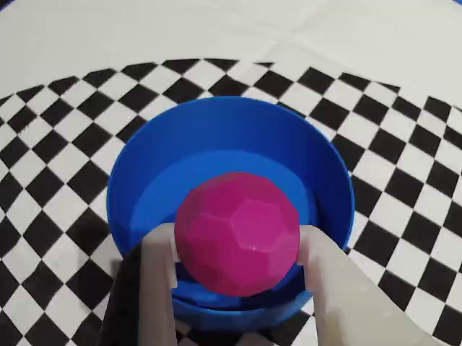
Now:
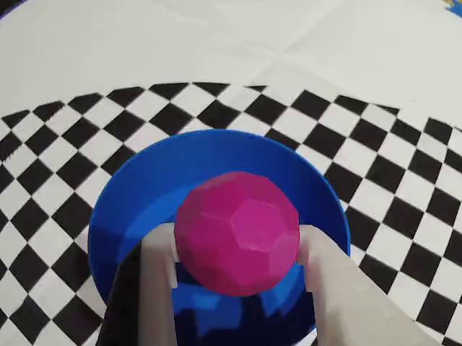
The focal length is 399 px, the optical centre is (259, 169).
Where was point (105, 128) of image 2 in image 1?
[119, 100]
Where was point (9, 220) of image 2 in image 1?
[24, 188]
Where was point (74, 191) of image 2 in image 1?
[89, 159]
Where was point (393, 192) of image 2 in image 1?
[395, 164]
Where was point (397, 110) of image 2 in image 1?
[398, 88]
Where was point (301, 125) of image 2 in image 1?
[307, 99]
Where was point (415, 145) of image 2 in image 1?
[415, 120]
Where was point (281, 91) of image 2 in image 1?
[288, 68]
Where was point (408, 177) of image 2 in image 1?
[409, 150]
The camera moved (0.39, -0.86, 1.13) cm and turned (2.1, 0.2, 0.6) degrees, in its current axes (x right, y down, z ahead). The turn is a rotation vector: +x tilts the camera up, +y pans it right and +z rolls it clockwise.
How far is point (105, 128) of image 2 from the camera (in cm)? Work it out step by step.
Same point in image 1: (119, 100)
Lens distortion: too large to triangulate
Depth by eye ≈ 21.7 cm
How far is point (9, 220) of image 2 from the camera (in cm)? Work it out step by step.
Same point in image 1: (24, 188)
Lens distortion: too large to triangulate
Depth by eye ≈ 17.5 cm
